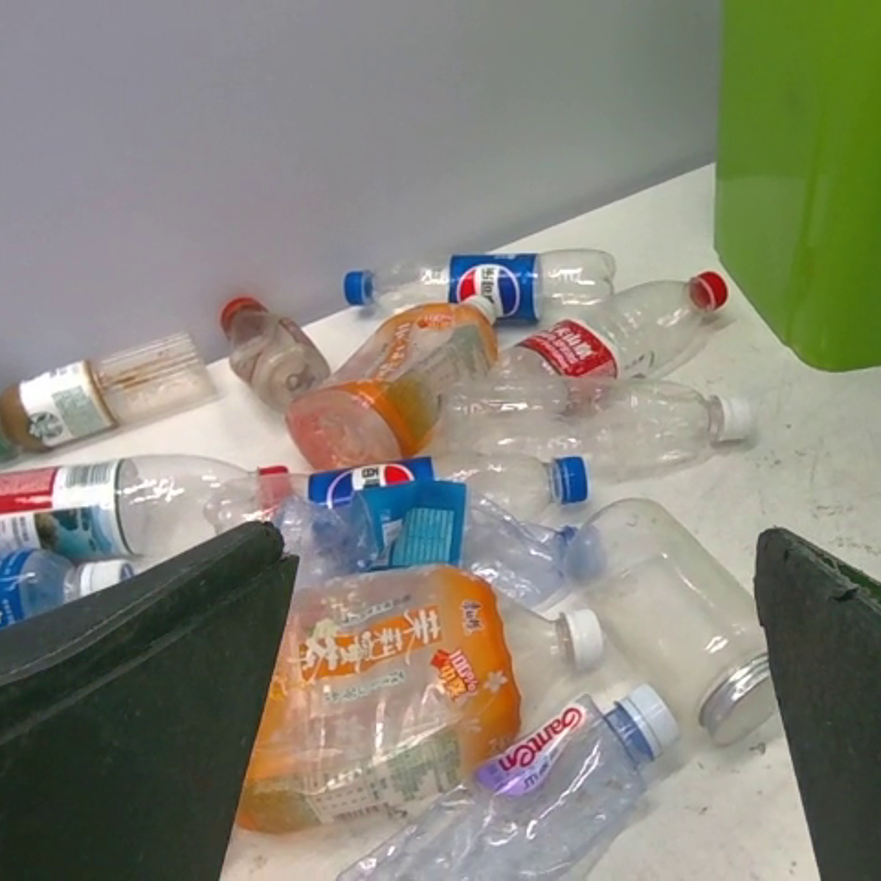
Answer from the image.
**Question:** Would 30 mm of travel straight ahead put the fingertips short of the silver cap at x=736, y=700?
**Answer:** Yes

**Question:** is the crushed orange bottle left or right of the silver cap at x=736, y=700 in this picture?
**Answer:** Left

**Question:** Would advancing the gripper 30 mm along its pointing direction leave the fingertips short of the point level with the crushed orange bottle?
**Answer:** Yes

